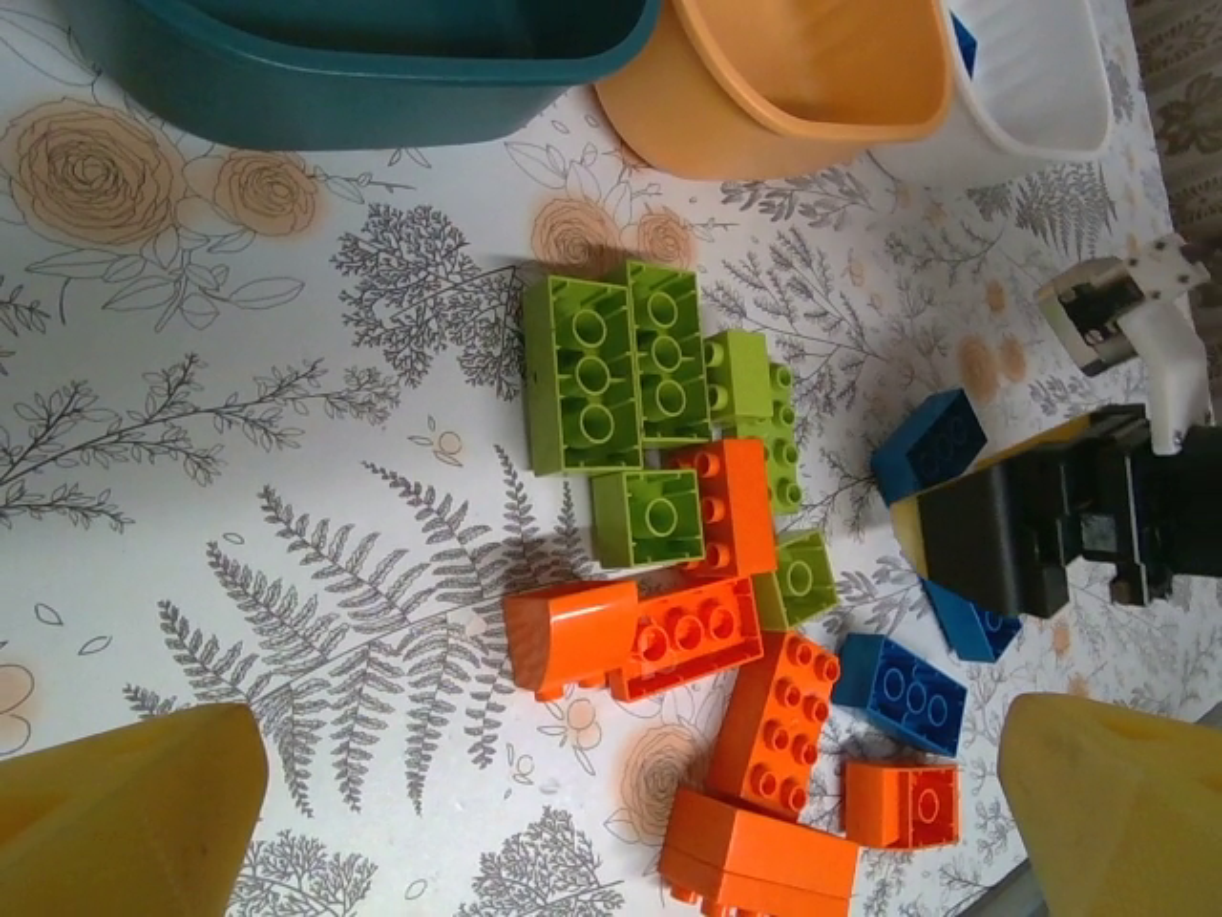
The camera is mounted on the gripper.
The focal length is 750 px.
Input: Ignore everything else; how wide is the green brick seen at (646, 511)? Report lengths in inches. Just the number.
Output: 1.5
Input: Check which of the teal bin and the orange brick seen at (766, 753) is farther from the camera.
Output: orange brick
